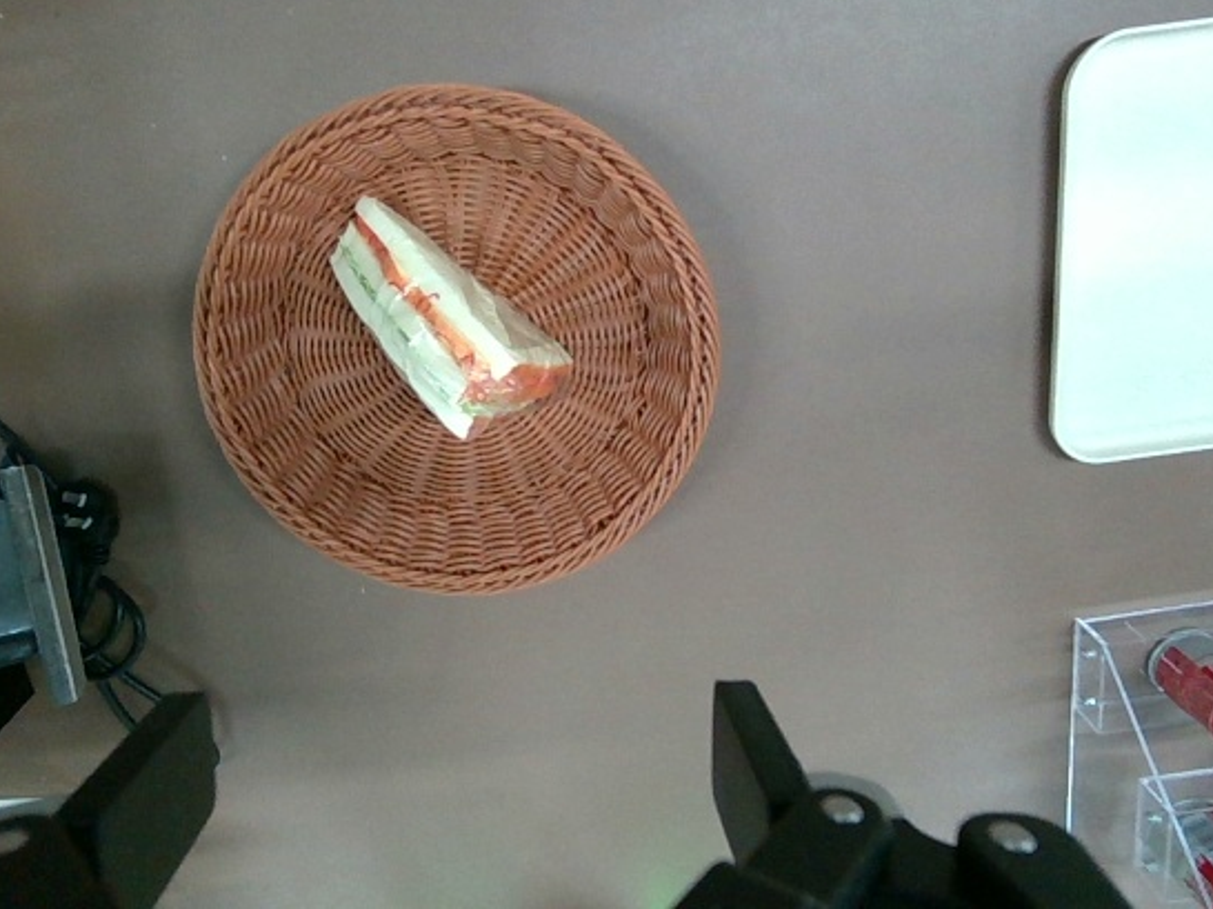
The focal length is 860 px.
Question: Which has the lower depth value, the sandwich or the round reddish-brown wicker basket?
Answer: sandwich

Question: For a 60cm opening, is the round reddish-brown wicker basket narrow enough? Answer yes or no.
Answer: yes

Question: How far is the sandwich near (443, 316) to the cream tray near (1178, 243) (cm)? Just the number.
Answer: 44.9

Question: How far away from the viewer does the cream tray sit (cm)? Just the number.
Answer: 52.6

